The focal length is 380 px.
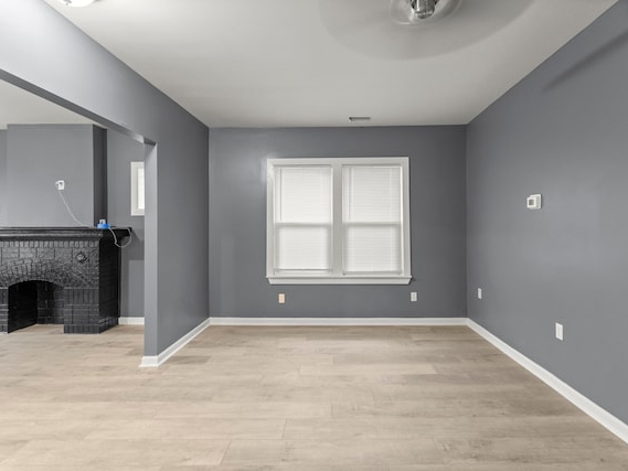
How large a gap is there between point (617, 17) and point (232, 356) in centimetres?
402

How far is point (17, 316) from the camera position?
501 centimetres

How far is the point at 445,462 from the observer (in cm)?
206

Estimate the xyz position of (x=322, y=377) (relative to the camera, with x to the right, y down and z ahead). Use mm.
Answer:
(79, 1219, 3271)

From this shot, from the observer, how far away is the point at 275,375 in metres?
3.34

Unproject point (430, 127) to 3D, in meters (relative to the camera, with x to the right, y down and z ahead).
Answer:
(1.55, -1.43, 5.00)

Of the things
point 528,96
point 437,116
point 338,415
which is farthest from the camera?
point 437,116

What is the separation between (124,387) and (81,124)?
3659 millimetres

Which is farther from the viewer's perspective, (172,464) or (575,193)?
(575,193)

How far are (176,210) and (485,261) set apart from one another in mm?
3521

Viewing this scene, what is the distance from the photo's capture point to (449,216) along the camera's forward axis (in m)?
4.99

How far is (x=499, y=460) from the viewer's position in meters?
2.06

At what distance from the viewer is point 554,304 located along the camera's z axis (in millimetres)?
2978

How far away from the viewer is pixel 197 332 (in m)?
4.69

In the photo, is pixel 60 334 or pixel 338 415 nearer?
pixel 338 415

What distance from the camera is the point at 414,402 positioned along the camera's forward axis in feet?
9.10

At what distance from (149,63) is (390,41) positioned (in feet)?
6.35

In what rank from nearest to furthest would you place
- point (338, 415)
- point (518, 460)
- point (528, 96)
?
point (518, 460) < point (338, 415) < point (528, 96)

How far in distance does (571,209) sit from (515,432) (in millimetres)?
1628

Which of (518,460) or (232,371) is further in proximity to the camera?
(232,371)

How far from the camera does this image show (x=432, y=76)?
337 cm

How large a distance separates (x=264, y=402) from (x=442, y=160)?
3.72 metres

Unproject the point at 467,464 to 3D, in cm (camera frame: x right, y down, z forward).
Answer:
(83, 124, 203)
